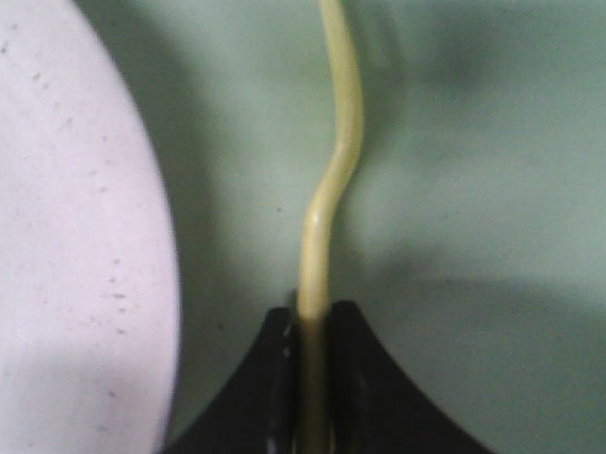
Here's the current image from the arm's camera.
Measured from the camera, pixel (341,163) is twelve centimetres away.
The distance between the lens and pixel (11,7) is twelve centimetres.
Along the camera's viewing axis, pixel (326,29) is thirteen centimetres out.
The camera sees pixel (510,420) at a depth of thirteen centimetres.
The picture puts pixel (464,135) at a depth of thirteen centimetres.
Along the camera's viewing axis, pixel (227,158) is thirteen centimetres out.
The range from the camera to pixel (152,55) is thirteen centimetres.
